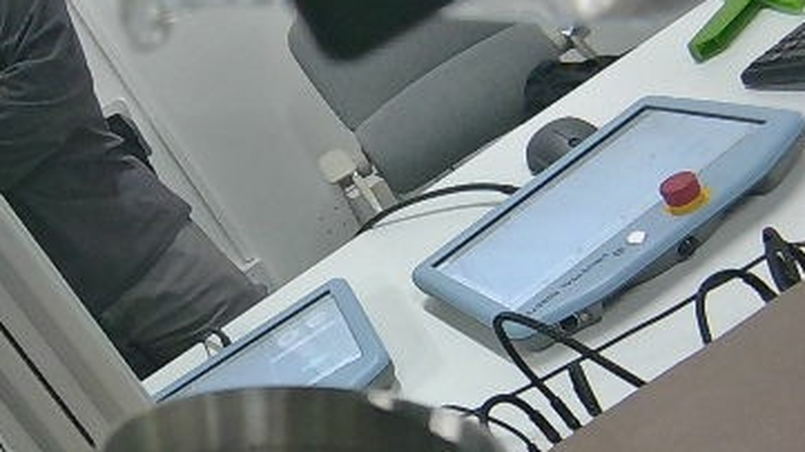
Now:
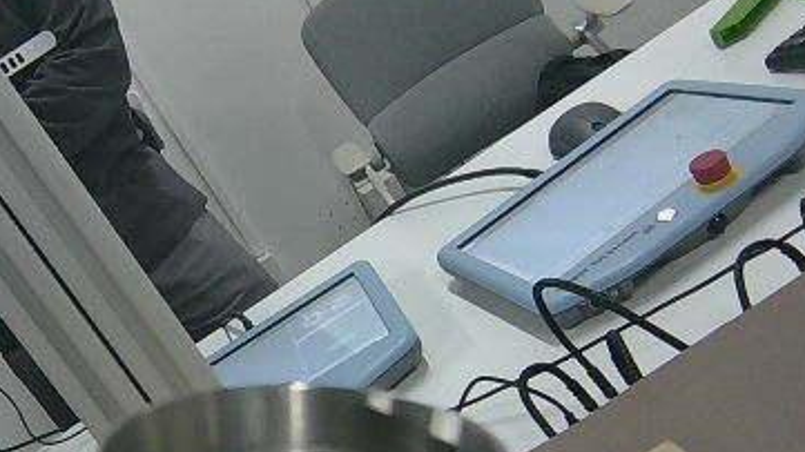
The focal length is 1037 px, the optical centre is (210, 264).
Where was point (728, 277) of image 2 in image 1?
[690, 307]
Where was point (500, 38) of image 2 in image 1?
[487, 44]
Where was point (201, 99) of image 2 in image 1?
[189, 104]
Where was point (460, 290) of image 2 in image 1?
[435, 309]
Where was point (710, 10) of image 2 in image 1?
[689, 21]
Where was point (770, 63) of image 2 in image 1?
[746, 79]
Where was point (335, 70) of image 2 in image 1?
[322, 76]
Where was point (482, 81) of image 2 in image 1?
[469, 86]
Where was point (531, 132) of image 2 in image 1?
[510, 146]
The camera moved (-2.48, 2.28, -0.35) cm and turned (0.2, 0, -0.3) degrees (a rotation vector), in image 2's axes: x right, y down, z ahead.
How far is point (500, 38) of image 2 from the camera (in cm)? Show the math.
In image 1: (487, 44)
Lens distortion: small
With the camera's turn undone = (487, 44) rotated by (-0.2, 0, 0.3) degrees = (488, 49)
Disparity in x = 488 - 500 = -12 px
Pixels from centre = 488 - 210 = 278 px
Depth = (focal length × move right - pixels from centre × move ahead) / disparity = (1037 × (-2.48) - 278 × (-0.35)) / (-12) = (-2571.76 - (-97.3)) / (-12) = -2474.46 / (-12) = 206.2 cm
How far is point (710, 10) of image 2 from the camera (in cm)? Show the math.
In image 1: (689, 21)
Lens distortion: small
With the camera's turn undone = (689, 21) rotated by (-0.2, 0, 0.3) degrees = (690, 27)
Disparity in x = 690 - 710 = -20 px
Pixels from centre = 690 - 210 = 480 px
Depth = (focal length × move right - pixels from centre × move ahead) / disparity = (1037 × (-2.48) - 480 × (-0.35)) / (-20) = (-2571.76 - (-168)) / (-20) = -2403.76 / (-20) = 120.2 cm
